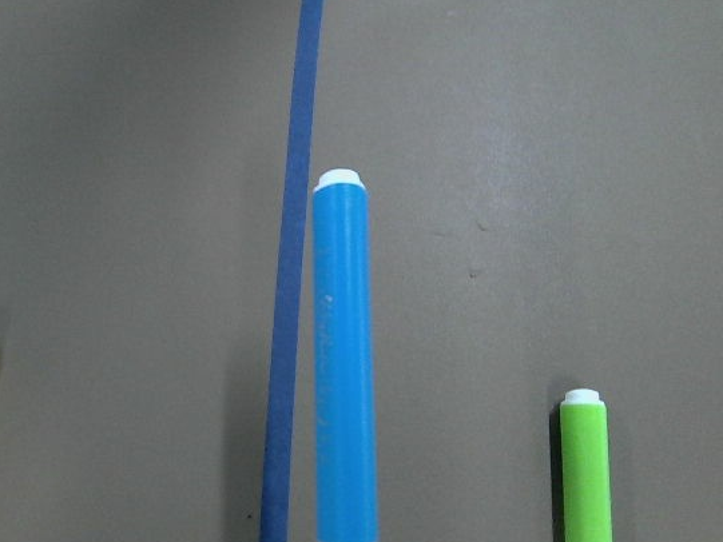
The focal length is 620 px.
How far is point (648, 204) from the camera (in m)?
0.258
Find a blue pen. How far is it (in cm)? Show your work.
Pixel: (346, 505)
Opposite edges: (316, 398), (371, 397)
Apparent span = √((371 − 316)² + (398 − 397)²) = 55 px
Physical span ≈ 1.3 cm
Distance from the camera = focal length × physical span ÷ apparent span = 620 × 1.3 ÷ 55 = 14.7 cm
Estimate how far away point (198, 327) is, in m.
0.245
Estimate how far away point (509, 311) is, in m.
0.245
